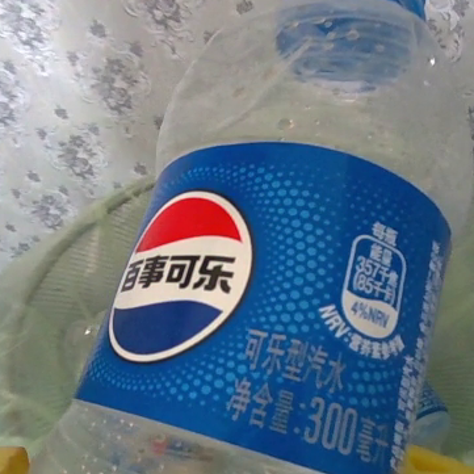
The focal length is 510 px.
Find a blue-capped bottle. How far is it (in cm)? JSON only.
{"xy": [225, 454], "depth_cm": 6.1}
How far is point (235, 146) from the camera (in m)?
0.080
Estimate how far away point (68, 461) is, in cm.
7.0
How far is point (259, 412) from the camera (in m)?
0.061
